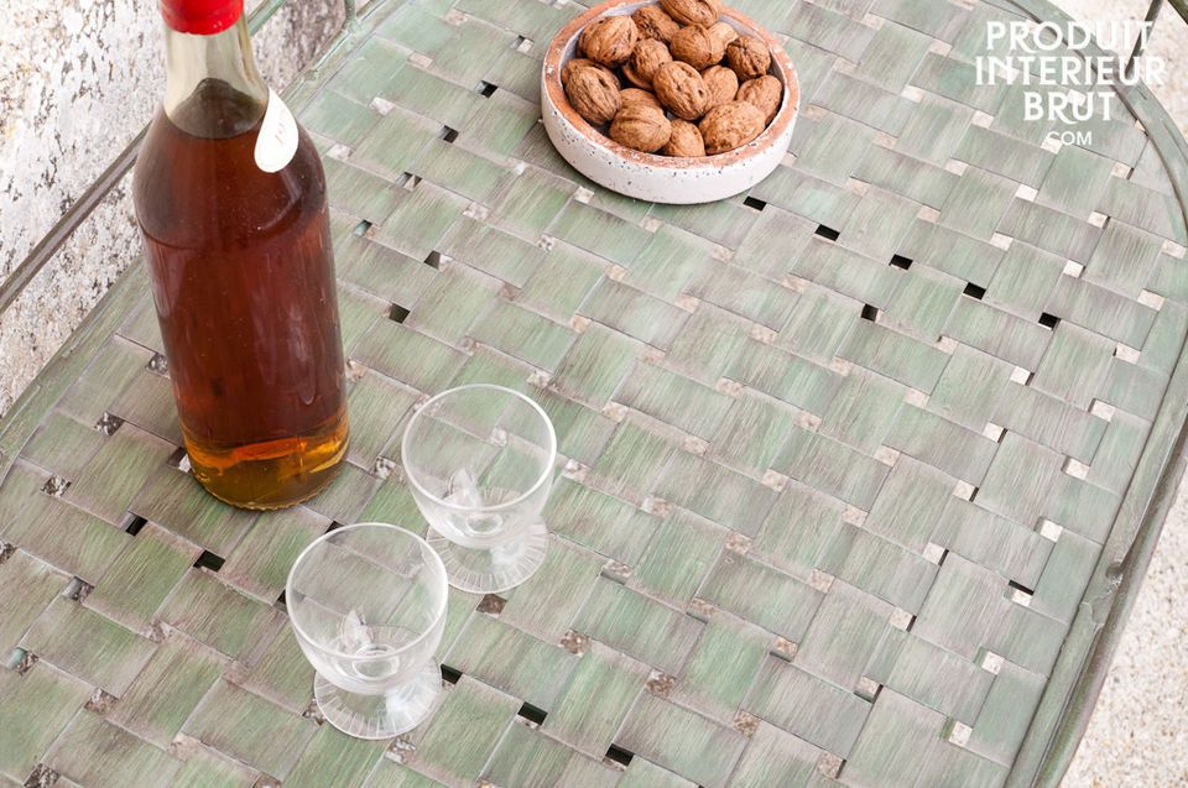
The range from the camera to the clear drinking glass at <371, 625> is 93.9 cm.
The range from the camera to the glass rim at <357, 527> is 93.4 cm.
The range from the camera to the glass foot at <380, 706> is 93.4 cm.
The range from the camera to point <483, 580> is 97.4 cm.
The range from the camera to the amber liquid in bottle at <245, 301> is 88.5 cm.
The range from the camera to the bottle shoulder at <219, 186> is 86.0 cm.
